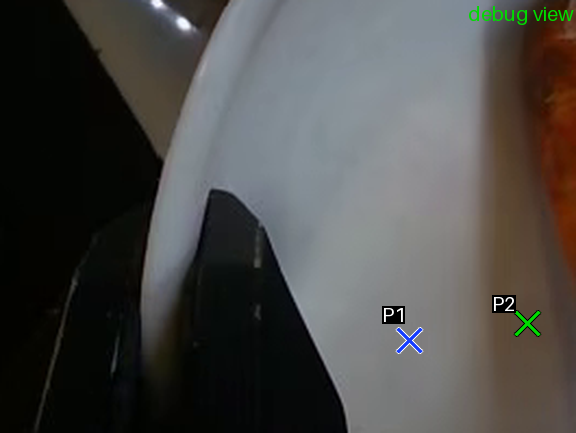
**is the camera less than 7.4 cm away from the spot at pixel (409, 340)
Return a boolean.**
false

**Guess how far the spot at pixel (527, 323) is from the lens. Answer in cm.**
From the viewpoint of this photo, the spot at pixel (527, 323) is 16 cm away.

